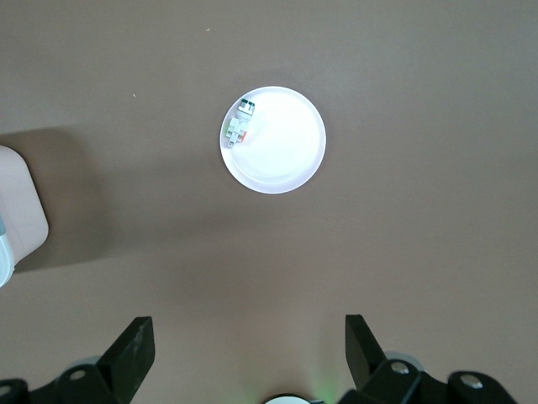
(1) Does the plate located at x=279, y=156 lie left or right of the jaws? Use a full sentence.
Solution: To center on the plate located at x=279, y=156, the arm must translate right.
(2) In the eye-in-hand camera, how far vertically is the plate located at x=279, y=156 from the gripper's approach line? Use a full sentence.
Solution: The up/down offset of the plate located at x=279, y=156 from the tool axis, in the gripper frame, is 3.7 inches up.
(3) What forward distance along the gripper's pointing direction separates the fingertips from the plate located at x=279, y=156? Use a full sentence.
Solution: The axial distance from the jaws to the plate located at x=279, y=156 is 17.2 inches.
